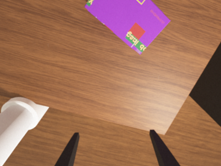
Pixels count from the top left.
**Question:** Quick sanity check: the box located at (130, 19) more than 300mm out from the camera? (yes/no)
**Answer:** No.

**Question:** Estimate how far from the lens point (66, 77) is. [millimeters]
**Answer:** 324mm.

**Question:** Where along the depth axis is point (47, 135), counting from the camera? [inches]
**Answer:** Estimated at 50.5in.

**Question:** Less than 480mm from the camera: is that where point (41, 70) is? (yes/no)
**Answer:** Yes.

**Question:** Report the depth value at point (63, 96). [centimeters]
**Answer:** The depth is 34.5cm.

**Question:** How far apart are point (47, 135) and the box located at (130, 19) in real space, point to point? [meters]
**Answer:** 1.366m or so.

